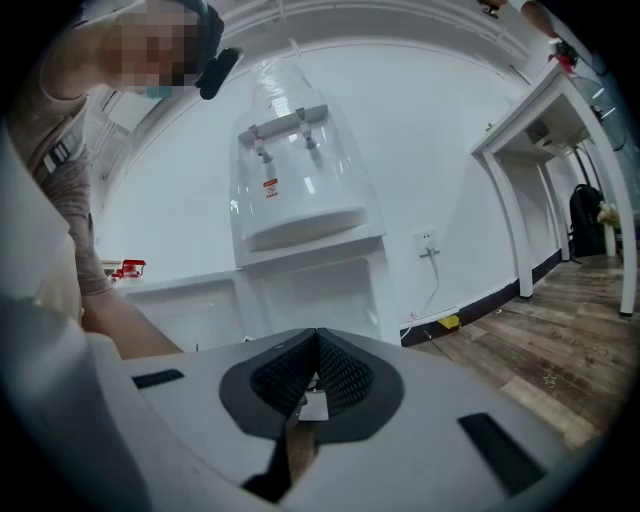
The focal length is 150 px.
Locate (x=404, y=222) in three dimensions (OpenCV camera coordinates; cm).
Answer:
(31.0, -11.2, 51.5)

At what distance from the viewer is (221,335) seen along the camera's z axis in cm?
27.5

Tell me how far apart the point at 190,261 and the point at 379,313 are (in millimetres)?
868

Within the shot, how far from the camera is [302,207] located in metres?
0.303

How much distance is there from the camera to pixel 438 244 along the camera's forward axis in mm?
491

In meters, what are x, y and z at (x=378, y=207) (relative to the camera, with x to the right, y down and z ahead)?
(0.103, -0.081, 0.256)

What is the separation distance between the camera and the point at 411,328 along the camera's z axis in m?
0.474

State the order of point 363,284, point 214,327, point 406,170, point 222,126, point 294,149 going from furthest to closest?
point 222,126 > point 406,170 > point 363,284 > point 294,149 > point 214,327

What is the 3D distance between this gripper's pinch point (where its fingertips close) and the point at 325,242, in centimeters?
16.6

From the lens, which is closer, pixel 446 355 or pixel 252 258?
pixel 252 258

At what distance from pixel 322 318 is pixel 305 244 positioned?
28.8 cm

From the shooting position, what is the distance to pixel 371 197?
0.845ft

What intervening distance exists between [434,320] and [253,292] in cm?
62.0

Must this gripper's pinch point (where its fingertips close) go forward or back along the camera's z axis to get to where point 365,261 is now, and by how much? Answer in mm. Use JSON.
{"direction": "forward", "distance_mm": 184}

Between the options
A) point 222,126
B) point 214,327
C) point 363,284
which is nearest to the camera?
point 214,327

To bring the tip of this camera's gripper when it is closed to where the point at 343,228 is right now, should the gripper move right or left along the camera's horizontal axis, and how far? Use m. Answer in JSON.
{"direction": "right", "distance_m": 0.044}

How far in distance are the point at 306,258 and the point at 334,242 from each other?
6.4cm

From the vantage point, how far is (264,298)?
31.6 centimetres

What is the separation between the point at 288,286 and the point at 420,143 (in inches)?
32.54

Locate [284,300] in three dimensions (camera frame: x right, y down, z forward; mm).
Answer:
(-117, 153, 463)

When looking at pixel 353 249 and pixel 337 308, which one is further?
pixel 337 308

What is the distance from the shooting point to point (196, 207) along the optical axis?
660mm

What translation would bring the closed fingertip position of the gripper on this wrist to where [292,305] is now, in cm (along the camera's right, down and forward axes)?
(-8.4, 11.5, 35.2)

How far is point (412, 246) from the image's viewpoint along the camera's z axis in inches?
19.87

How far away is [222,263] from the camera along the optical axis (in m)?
0.605

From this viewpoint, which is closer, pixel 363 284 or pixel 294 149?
pixel 294 149

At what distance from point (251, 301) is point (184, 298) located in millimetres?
153
